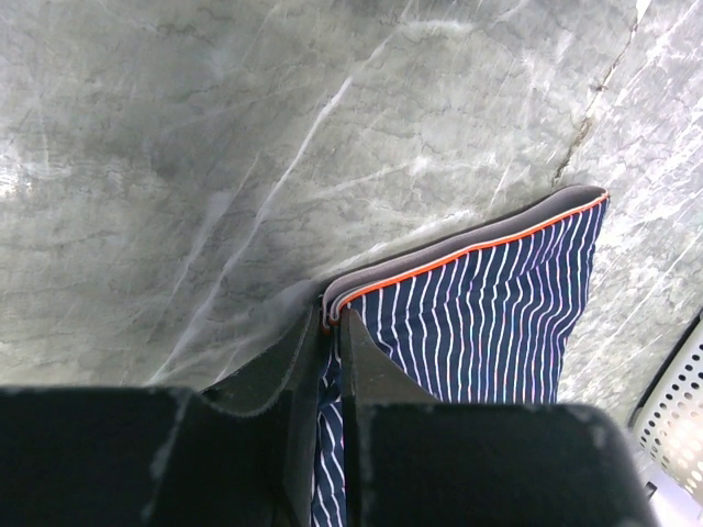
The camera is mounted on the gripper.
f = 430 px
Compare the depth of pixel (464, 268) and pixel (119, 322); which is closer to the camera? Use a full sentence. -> In the depth comparison of pixel (464, 268) and pixel (119, 322), the closer one is pixel (119, 322).
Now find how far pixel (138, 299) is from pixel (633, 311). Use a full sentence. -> Measured in 3D, the distance from pixel (633, 311) to pixel (138, 299) is 0.331 metres.
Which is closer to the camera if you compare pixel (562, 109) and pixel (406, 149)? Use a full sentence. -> In the comparison between pixel (562, 109) and pixel (406, 149), the closer to the camera is pixel (406, 149).
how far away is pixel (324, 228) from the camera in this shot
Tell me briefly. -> By my estimate, pixel (324, 228) is 0.146 metres from the camera.
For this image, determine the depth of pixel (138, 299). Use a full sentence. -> From the viewpoint of this photo, pixel (138, 299) is 0.124 metres away.
